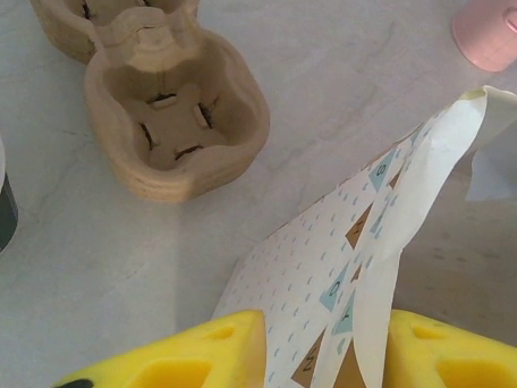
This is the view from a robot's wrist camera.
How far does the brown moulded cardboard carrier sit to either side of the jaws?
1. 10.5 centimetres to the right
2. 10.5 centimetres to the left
2
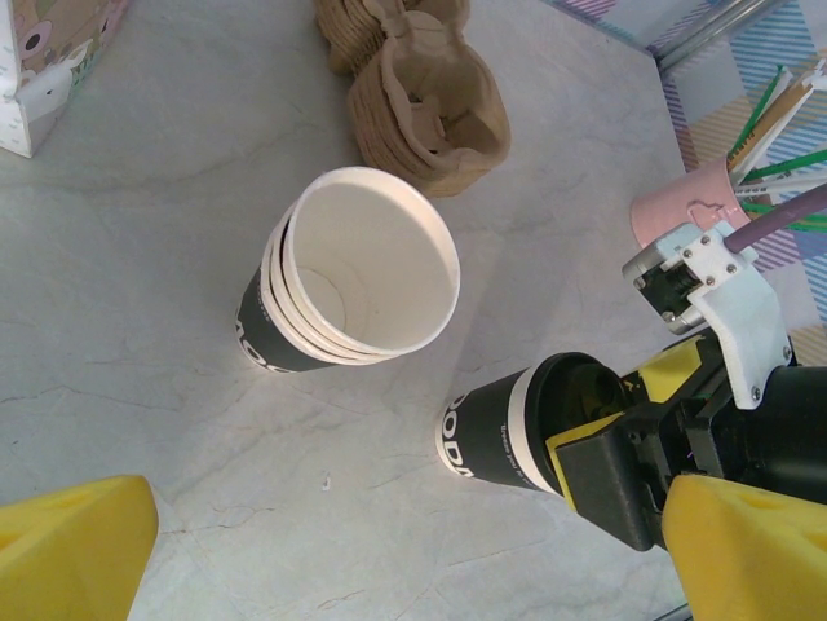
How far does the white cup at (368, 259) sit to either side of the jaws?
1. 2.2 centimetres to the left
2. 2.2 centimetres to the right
1
